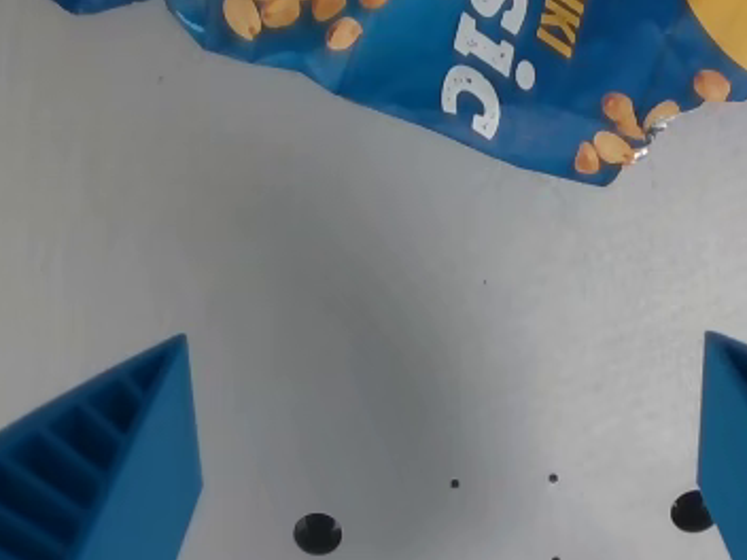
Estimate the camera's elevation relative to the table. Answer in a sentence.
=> The camera is 16.0 inches above the table.
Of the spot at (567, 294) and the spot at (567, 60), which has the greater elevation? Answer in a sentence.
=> The one that's higher is the spot at (567, 60).
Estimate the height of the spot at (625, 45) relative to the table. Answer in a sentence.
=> Relative to the table, the height of the spot at (625, 45) is 1.1 inches.
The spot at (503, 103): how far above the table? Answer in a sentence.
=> Measured up from the table, the spot at (503, 103) is at 0.9 inches.
